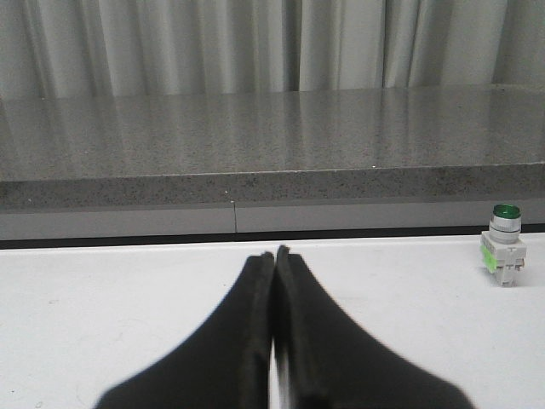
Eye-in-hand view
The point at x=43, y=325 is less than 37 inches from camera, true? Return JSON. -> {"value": true}
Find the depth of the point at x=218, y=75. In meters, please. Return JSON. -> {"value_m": 1.096}
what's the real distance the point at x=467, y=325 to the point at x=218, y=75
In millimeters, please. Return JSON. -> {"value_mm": 885}
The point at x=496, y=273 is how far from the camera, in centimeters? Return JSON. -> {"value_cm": 43.1}
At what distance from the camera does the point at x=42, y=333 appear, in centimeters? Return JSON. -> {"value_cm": 39.6}
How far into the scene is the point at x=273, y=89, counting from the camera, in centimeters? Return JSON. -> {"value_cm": 109.8}
